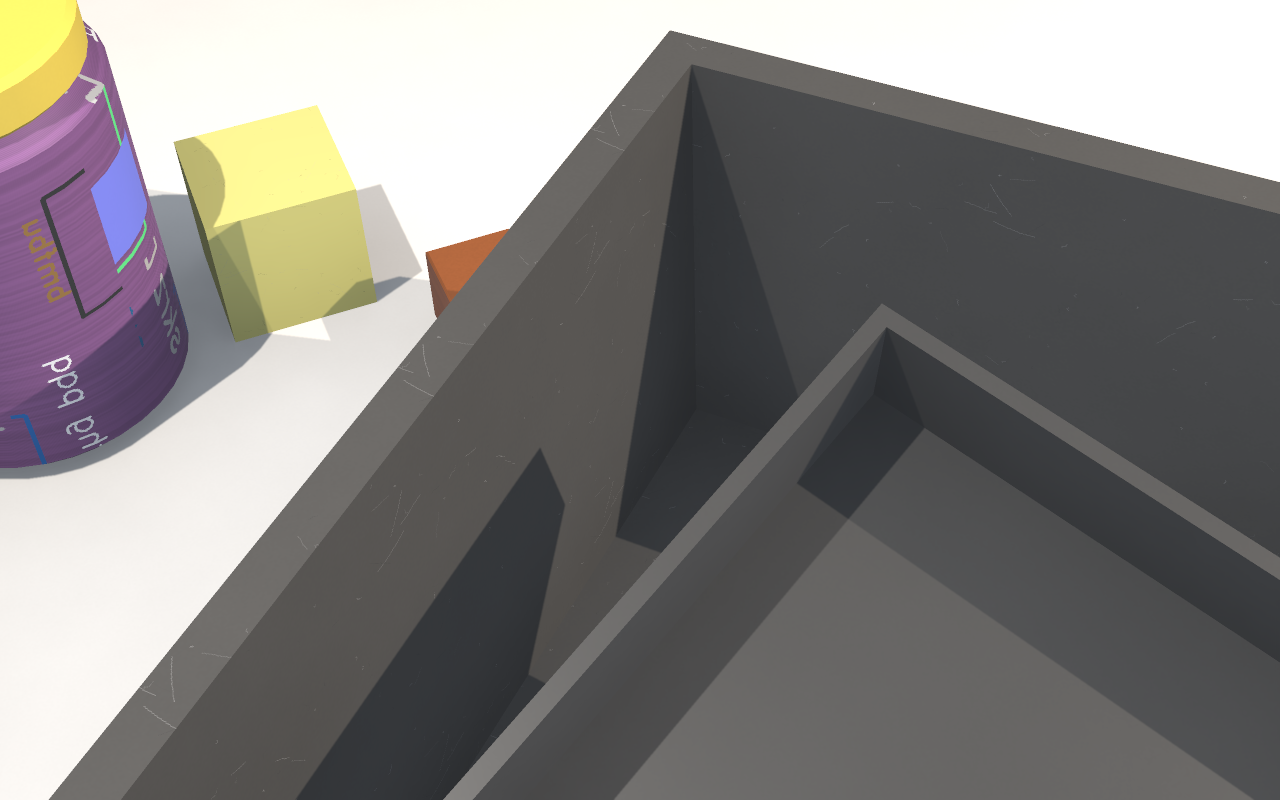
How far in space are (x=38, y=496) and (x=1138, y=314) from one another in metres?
0.296

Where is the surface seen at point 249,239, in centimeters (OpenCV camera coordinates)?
(-11.2, -4.6, 50.8)

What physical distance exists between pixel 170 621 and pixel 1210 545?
0.858 ft

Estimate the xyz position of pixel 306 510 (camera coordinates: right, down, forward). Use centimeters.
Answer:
(-6.1, 2.0, 32.5)

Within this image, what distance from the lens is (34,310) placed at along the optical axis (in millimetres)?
456

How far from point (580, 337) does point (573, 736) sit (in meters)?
0.101

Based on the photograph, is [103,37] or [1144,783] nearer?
[1144,783]

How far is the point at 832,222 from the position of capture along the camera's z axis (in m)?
0.432

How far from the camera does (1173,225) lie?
0.388 metres

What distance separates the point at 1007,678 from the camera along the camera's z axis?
1.149ft

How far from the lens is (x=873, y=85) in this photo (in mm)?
410

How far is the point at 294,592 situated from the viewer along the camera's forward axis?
0.317m

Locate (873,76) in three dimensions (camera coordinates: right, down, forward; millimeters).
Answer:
(81, -112, 615)

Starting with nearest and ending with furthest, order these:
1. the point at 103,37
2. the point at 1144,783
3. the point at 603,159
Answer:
the point at 1144,783, the point at 603,159, the point at 103,37

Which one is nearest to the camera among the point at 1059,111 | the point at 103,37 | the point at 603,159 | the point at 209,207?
the point at 603,159

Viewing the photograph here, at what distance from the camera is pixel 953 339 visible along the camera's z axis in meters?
0.440

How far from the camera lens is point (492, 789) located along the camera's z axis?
0.318 meters

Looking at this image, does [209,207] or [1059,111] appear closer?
[209,207]

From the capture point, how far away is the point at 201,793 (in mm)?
308

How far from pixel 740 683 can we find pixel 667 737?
0.018 m

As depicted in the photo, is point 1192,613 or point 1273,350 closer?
point 1192,613

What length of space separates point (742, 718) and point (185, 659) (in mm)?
108

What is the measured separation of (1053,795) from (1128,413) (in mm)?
124
